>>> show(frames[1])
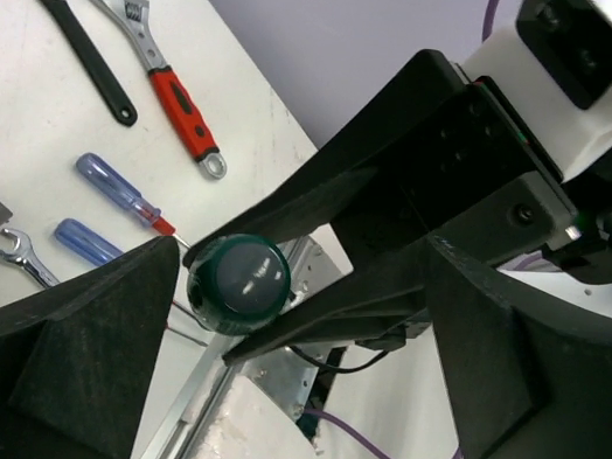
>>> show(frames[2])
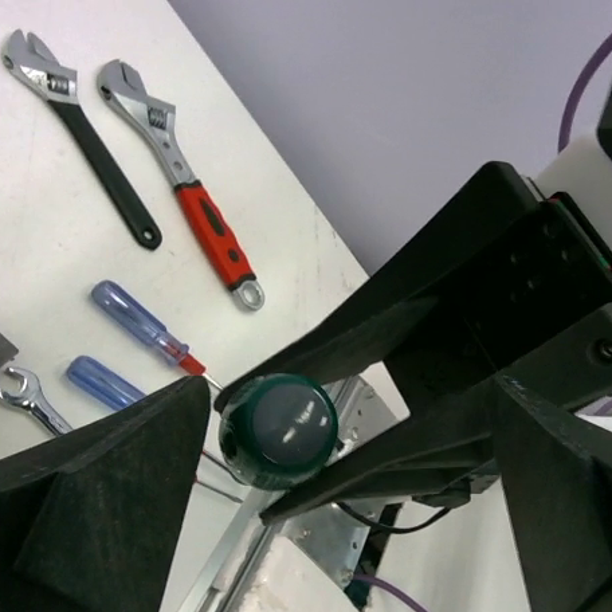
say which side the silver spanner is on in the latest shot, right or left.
left
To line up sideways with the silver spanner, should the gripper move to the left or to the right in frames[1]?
left
